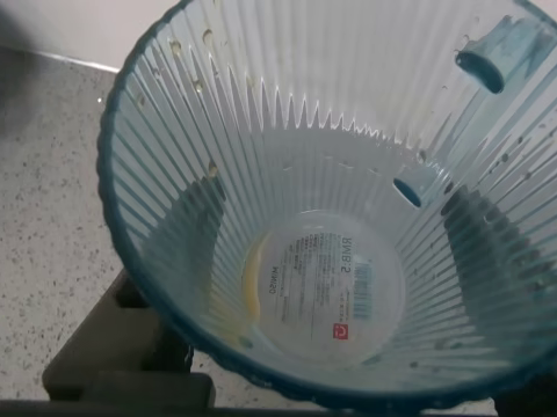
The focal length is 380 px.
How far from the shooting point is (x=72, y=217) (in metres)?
0.318

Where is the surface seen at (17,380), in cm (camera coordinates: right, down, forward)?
(-17.4, 11.5, 25.8)

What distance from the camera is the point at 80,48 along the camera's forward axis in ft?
1.250

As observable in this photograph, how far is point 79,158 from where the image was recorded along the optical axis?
344 mm

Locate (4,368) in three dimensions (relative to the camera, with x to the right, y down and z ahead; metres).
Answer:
(-0.184, 0.108, 0.260)

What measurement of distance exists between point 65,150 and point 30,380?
0.190 metres

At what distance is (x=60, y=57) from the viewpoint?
0.390m

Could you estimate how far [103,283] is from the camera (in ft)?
0.984

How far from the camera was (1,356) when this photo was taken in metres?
0.262

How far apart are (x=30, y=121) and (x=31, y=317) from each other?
0.179 metres

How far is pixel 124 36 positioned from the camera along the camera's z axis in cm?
36.8

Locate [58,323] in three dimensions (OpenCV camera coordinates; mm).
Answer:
(-159, 84, 279)

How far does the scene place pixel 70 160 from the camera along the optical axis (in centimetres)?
34.1

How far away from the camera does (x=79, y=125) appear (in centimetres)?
36.0
